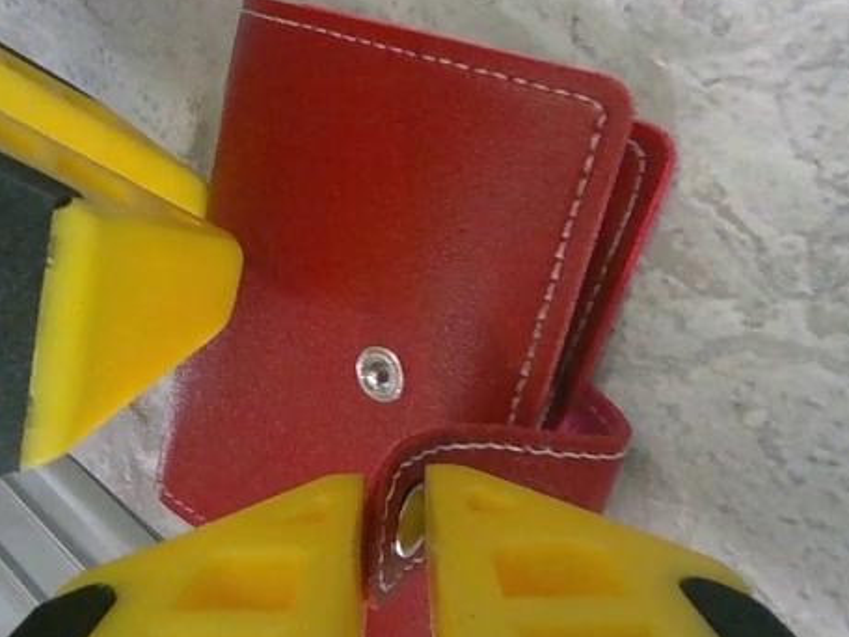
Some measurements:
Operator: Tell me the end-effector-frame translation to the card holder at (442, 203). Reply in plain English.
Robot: It needs 0.7 centimetres to the right, 3.0 centimetres up and 2.7 centimetres forward.
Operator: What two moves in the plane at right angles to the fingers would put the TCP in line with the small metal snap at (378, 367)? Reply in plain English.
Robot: Go 0.2 centimetres to the left and 0.3 centimetres up.
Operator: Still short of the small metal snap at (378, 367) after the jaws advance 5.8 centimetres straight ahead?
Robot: No
